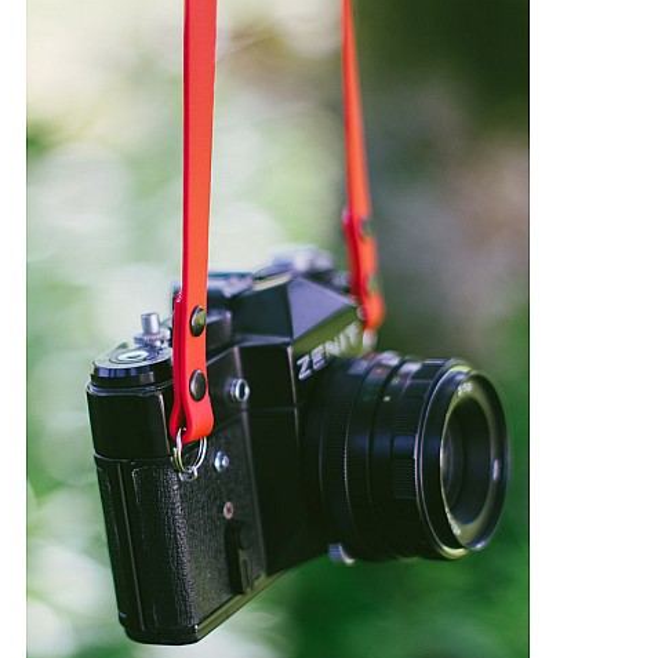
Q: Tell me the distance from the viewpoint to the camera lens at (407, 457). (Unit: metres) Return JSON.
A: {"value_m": 0.448}
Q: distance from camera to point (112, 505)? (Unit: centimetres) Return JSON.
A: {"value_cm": 42.7}
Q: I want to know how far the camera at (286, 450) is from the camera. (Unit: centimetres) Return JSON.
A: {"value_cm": 46.4}
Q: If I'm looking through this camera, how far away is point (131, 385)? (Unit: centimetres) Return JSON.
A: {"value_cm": 41.6}
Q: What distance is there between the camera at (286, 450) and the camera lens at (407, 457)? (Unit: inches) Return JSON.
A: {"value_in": 1.5}
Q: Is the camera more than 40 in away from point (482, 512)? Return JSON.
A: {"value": false}
